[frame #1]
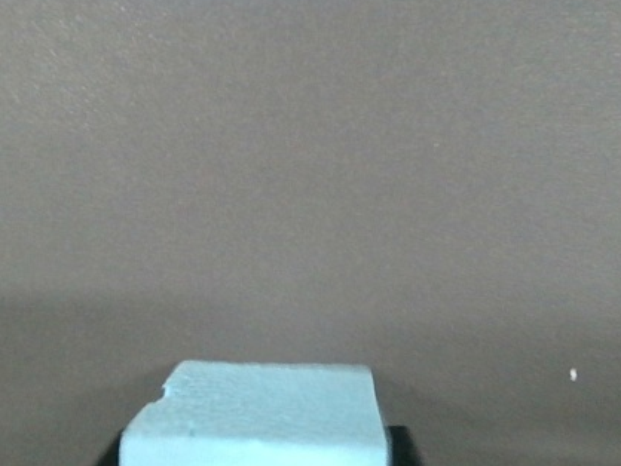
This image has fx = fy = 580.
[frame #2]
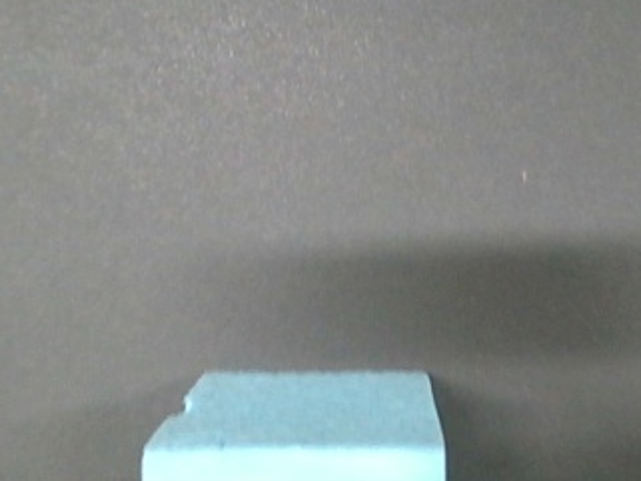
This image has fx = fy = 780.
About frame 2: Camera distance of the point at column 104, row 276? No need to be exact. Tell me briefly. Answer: Around 20 cm.
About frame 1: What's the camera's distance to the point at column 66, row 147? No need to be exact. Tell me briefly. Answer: Roughly 17 cm.
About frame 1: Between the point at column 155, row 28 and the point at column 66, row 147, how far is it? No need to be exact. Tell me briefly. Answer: Straight line: 4 cm.
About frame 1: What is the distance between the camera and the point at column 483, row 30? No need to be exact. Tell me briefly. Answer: 17 cm from the camera.
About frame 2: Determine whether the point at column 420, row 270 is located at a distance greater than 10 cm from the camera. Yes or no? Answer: Yes
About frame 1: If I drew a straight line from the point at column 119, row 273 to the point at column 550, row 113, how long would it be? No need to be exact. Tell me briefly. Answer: 14 cm
